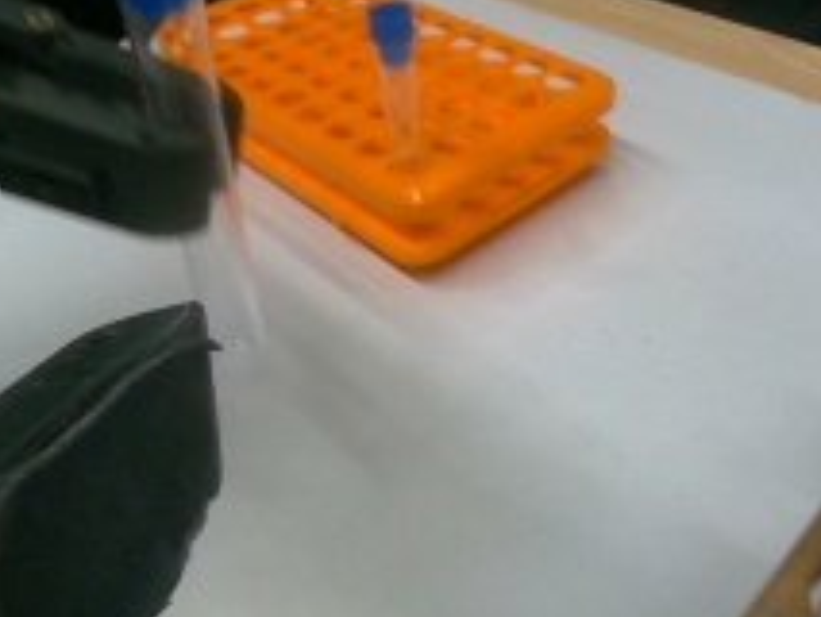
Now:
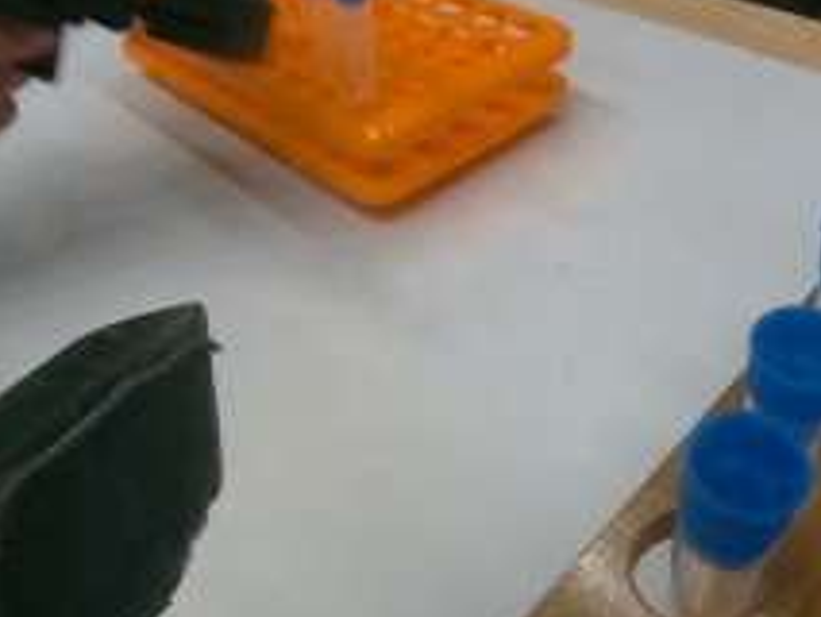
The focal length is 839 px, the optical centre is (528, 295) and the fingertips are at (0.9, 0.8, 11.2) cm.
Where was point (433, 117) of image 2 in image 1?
[478, 175]
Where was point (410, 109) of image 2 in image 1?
[454, 167]
